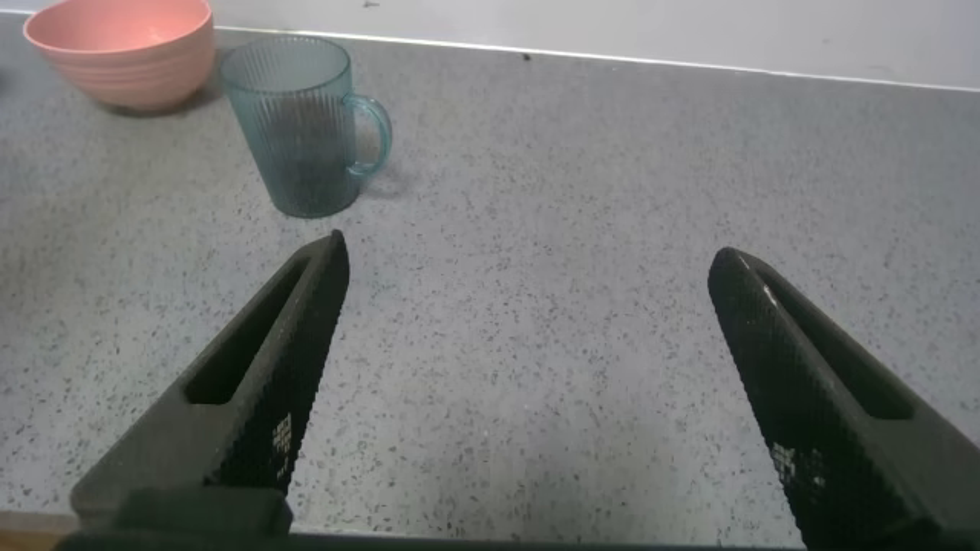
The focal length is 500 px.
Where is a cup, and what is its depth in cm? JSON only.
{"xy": [302, 130], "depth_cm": 32.9}
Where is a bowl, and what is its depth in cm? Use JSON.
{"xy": [123, 55], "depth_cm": 40.5}
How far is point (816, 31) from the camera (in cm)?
57.7
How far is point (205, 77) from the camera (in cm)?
48.0
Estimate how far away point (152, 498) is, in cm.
6.1
